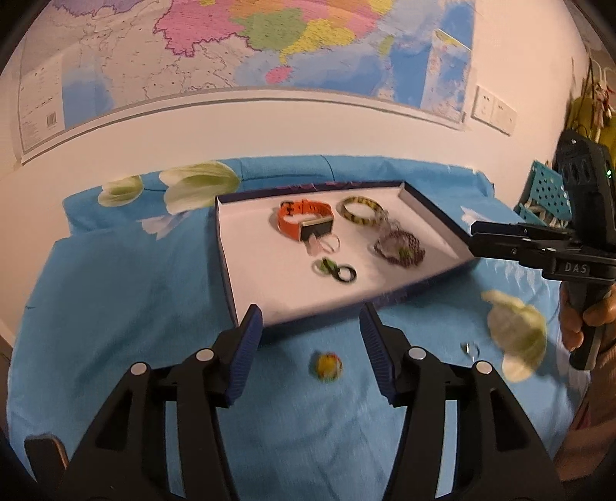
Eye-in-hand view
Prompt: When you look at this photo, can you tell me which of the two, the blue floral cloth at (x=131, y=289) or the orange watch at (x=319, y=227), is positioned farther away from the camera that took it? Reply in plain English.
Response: Of the blue floral cloth at (x=131, y=289) and the orange watch at (x=319, y=227), the more remote from the camera is the orange watch.

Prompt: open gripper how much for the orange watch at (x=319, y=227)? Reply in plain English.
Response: Measured across, the orange watch at (x=319, y=227) comes to 2.4 inches.

